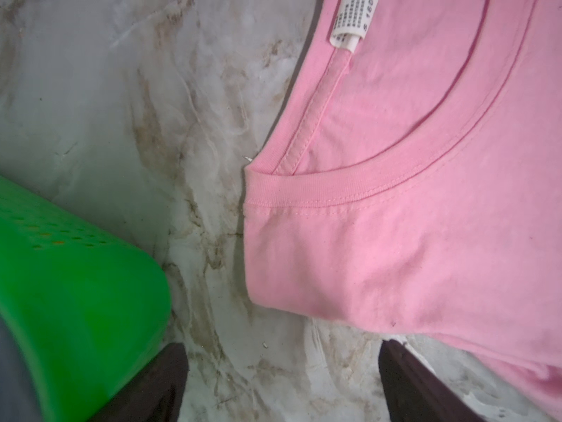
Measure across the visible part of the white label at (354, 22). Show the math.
Actual size ≈ 1.8 cm
Edge pixels: (336, 17), (369, 27)
Size in the image = √((369 − 336)² + (27 − 17)²) = 34 px
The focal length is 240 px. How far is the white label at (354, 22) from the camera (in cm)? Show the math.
Depth = focal length × actual size ÷ size in the image = 240 × 1.8 ÷ 34 = 12.7 cm
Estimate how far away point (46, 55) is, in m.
0.15
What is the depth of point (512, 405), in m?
0.13
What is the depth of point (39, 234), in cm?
9.2
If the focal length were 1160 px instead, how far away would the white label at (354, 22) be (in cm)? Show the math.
Depth = focal length × actual size ÷ size in the image = 1160 × 1.8 ÷ 34 = 61.4 cm
